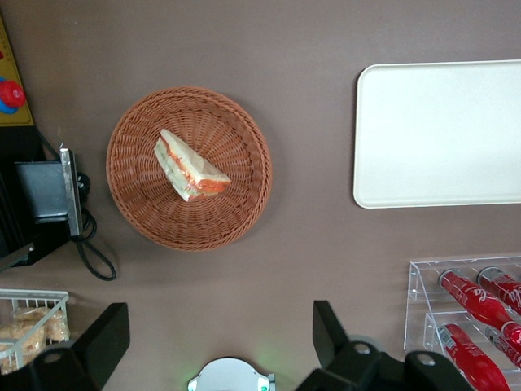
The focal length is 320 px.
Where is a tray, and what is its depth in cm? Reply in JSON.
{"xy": [438, 142], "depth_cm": 59.8}
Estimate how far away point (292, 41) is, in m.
0.552
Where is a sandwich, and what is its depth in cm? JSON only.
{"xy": [192, 175], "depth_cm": 48.9}
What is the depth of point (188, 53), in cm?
55.6
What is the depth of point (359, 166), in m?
0.609
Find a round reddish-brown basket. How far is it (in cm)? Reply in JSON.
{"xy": [214, 125], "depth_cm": 57.3}
